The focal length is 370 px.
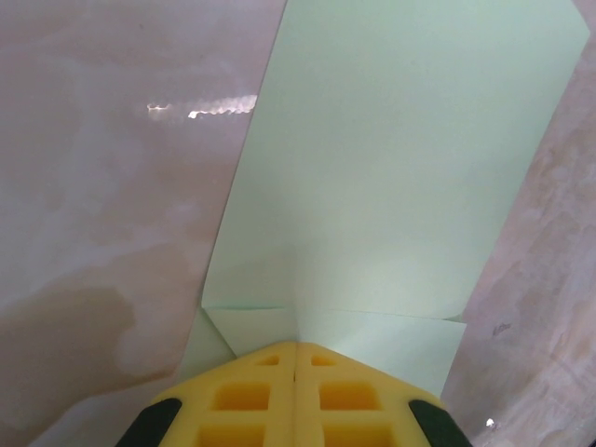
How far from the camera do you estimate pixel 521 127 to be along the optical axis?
116 mm

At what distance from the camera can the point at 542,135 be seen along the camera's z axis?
0.125m

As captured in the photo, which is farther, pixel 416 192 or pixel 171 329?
pixel 416 192

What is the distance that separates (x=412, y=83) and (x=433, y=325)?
0.262 feet

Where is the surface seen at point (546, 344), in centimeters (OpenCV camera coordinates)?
(13.3, 6.1, 18.9)

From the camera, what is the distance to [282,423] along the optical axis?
57 mm

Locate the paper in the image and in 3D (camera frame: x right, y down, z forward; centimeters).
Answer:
(400, 168), at (2.8, -1.5, 9.3)

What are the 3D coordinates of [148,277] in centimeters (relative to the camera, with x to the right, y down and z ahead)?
(-2.7, 1.0, 6.8)

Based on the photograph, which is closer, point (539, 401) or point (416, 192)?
point (416, 192)

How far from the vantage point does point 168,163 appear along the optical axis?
0.208 ft

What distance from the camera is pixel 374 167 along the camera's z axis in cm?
8.9

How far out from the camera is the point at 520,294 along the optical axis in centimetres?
15.4

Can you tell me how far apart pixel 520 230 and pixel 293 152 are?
0.106 m

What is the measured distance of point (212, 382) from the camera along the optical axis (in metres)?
0.070

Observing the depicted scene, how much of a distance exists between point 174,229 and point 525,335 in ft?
0.575

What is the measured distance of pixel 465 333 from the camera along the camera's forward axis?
13.9 cm

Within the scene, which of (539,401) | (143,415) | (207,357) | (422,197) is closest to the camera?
(143,415)

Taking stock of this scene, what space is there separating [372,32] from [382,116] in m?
0.018
